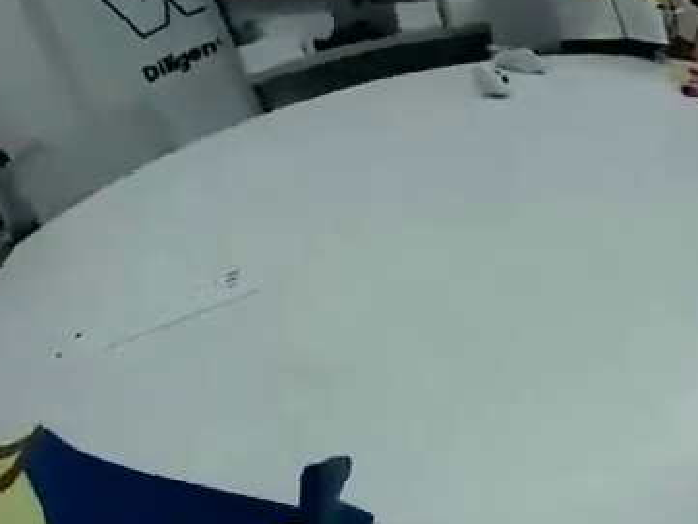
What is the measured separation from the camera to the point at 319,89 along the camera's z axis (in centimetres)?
222.3

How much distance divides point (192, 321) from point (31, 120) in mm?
2384

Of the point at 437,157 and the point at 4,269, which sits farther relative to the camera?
the point at 4,269

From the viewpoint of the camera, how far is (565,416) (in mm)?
200

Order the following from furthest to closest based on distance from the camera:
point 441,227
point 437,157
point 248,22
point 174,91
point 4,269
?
1. point 174,91
2. point 248,22
3. point 4,269
4. point 437,157
5. point 441,227

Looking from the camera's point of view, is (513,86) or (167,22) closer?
(513,86)

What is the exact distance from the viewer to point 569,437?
0.623 feet

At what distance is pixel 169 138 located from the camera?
2308 millimetres

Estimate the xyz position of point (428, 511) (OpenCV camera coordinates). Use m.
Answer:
(0.045, 0.125, 0.179)

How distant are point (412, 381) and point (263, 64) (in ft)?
6.011

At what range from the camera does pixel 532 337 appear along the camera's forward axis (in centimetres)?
25.0

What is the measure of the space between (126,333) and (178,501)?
0.218 m

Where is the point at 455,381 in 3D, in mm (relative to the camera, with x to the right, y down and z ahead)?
(67, 72, 239)

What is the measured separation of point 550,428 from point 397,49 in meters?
2.408

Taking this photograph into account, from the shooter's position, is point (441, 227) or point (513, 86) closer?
point (441, 227)

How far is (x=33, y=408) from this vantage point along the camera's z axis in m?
0.315

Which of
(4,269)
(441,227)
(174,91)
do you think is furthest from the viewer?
(174,91)

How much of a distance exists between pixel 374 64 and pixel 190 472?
7.848 feet

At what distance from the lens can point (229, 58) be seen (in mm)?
2178

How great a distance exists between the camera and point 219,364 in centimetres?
29.8

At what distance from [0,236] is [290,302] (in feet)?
7.602

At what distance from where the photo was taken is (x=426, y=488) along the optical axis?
18.9 centimetres

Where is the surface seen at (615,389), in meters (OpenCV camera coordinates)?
(0.167, 0.067, 0.203)
